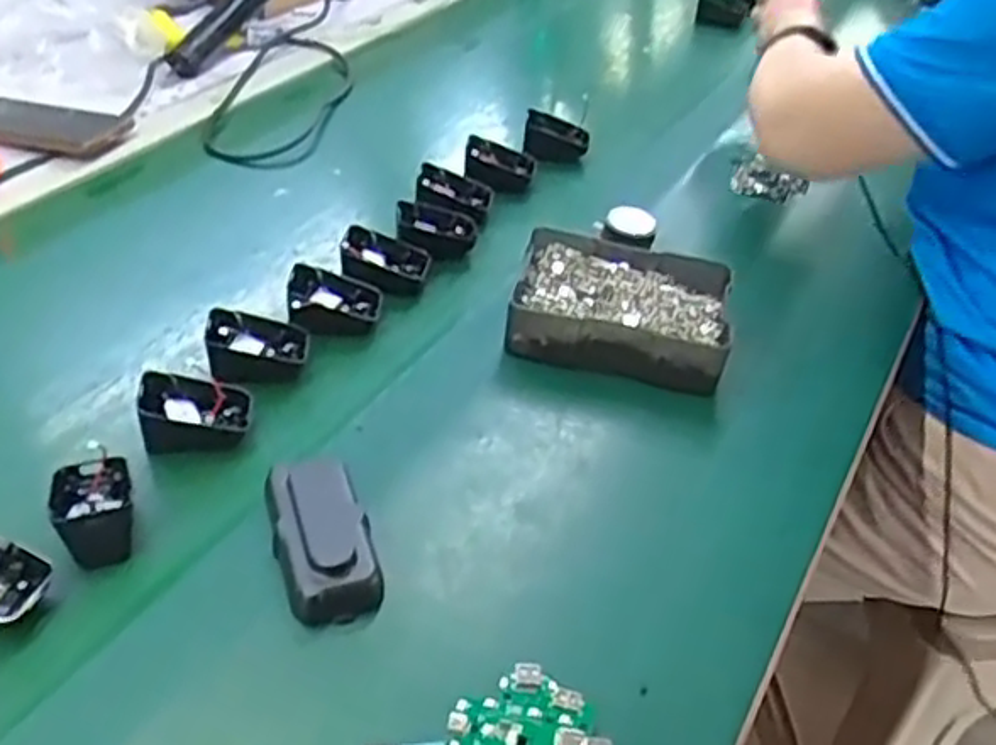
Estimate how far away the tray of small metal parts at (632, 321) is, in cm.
73.3
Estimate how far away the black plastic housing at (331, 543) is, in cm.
54.3
